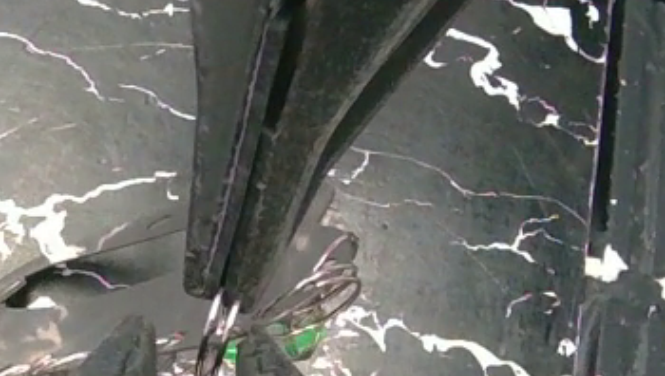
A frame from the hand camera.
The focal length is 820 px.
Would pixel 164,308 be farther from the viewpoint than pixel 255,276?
Yes.
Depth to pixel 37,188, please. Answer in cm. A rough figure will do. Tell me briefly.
It's about 26 centimetres away.
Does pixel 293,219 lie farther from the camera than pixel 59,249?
No.
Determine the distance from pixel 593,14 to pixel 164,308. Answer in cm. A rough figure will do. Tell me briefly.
Best guess: 22 centimetres.
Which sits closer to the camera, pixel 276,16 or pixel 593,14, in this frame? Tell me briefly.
Looks like pixel 276,16.
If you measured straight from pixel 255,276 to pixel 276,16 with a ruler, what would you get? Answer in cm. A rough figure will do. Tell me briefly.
It's about 4 centimetres.
